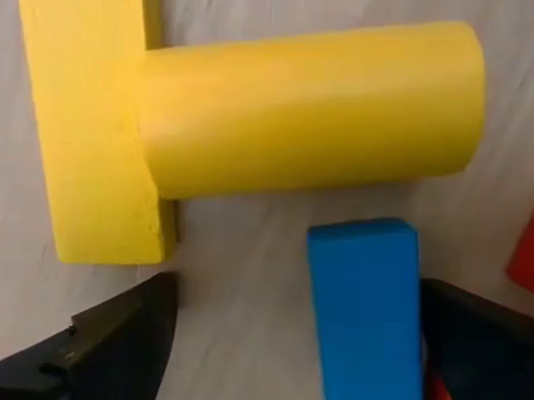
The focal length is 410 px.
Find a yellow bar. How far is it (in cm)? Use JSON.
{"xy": [348, 107], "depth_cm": 6.6}
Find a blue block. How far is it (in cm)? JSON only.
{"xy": [362, 252], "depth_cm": 8.3}
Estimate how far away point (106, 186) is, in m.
0.079
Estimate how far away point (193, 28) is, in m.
0.086
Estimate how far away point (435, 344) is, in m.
0.101
